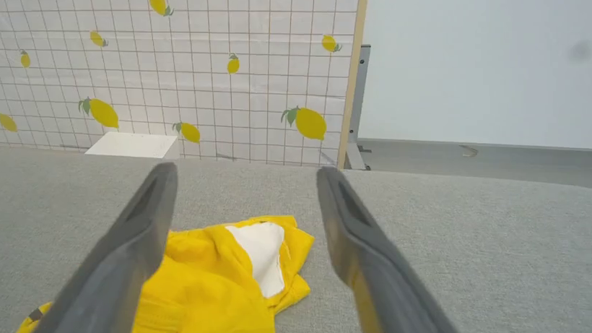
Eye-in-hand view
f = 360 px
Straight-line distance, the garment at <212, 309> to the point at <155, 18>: 81 cm.
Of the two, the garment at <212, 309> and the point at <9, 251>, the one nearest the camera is the garment at <212, 309>.
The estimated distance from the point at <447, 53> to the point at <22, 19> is 117 cm.
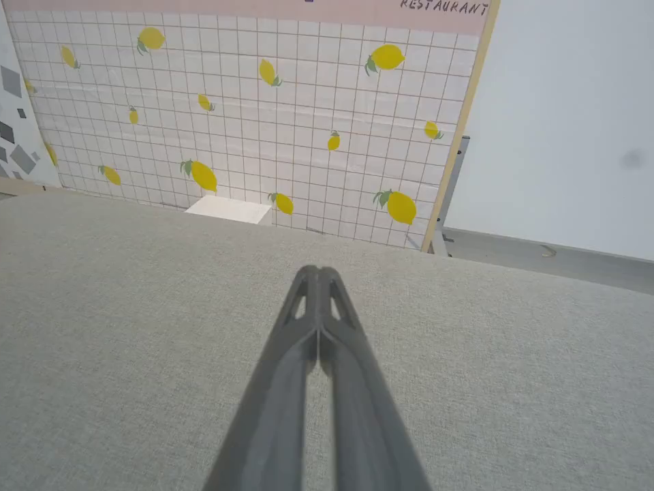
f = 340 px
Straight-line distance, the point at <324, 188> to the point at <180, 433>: 79 cm.
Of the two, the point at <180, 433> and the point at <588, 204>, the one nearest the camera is the point at <180, 433>.
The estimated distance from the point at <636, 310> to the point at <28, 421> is 58 cm.
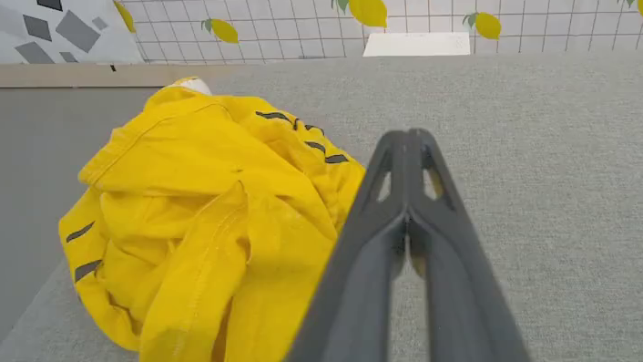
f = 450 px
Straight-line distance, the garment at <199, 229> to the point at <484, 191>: 18 cm.
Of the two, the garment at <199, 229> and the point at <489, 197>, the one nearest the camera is the garment at <199, 229>.
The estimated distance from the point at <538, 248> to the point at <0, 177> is 117 cm.
